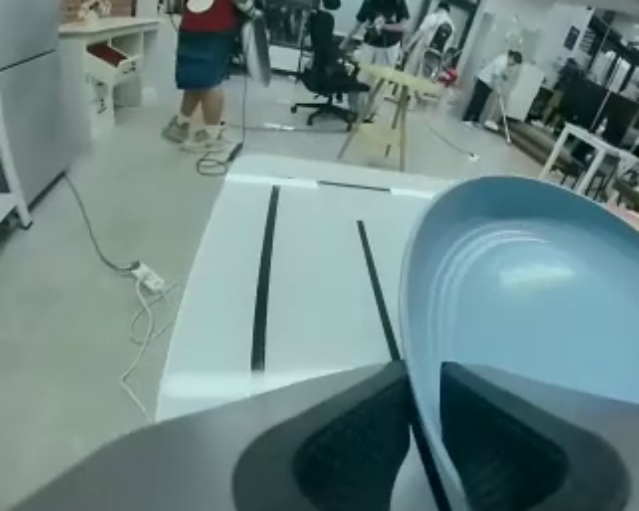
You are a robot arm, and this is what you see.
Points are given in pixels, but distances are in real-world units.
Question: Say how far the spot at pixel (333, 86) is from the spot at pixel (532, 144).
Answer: 10.6 feet.

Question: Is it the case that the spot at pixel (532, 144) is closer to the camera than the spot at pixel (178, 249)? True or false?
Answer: False.

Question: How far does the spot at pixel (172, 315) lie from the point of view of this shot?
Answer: 3.9 feet.

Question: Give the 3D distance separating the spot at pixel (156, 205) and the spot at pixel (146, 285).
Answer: 1.7 feet.

